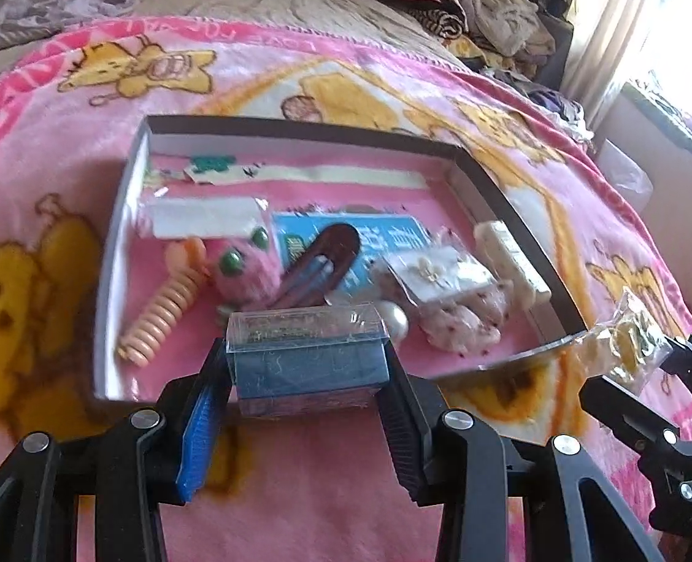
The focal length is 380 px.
depth of point (127, 334) ... 162 mm.
foreground pick, point (524, 201) vs the shallow open box seen at (497, 192) ... The shallow open box seen at (497, 192).
point (115, 219) depth estimate ... 176 mm.
sensor-to-point (526, 54) distance ... 1452 mm.
depth at point (505, 105) ... 654 mm.
measured depth of point (172, 352) ... 178 mm.
